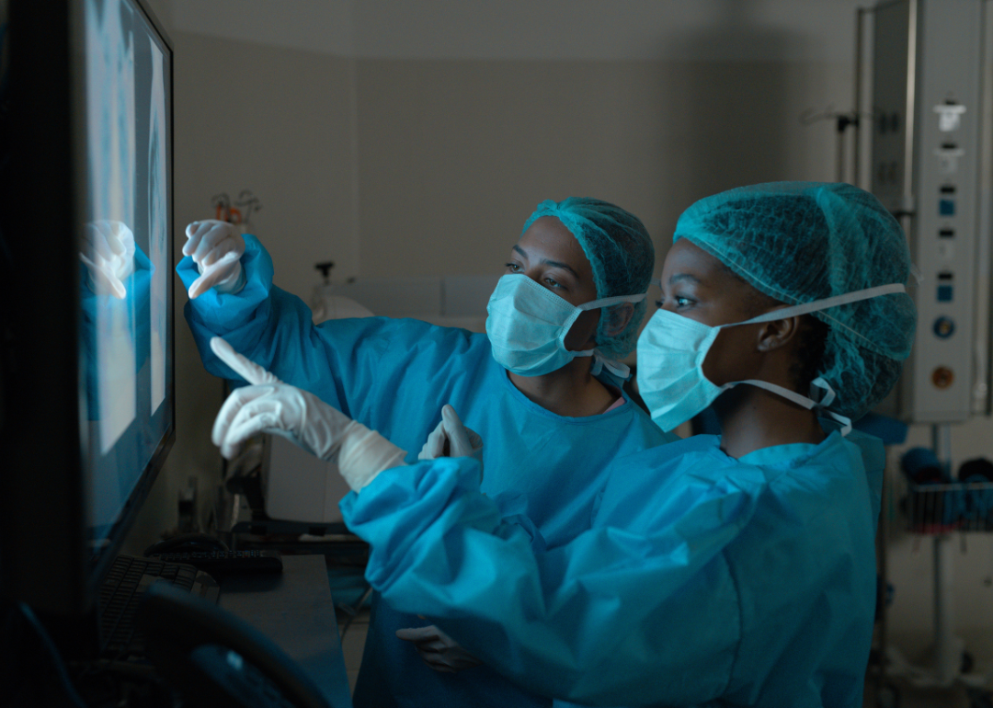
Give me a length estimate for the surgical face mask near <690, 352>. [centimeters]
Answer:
Roughly 28 centimetres.
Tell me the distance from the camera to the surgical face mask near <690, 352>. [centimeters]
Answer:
Roughly 103 centimetres from the viewpoint.
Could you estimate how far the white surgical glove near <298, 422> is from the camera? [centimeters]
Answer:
89 centimetres, roughly.
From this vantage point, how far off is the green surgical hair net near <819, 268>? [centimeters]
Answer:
Looks like 98 centimetres.
